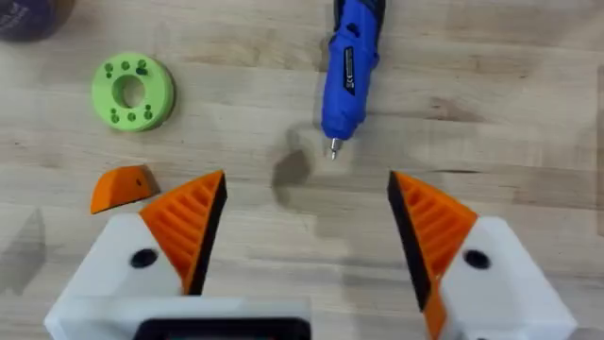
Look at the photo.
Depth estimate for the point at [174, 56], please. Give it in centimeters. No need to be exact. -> Looks like 41 cm.
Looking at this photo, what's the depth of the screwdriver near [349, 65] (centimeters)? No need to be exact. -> 36 cm or so.
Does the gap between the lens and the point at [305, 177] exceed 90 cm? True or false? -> false
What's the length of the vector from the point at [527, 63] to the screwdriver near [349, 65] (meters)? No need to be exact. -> They're about 0.21 m apart.
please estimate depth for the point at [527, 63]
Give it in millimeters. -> 399 mm from the camera.
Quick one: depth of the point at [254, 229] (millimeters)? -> Approximately 417 mm.
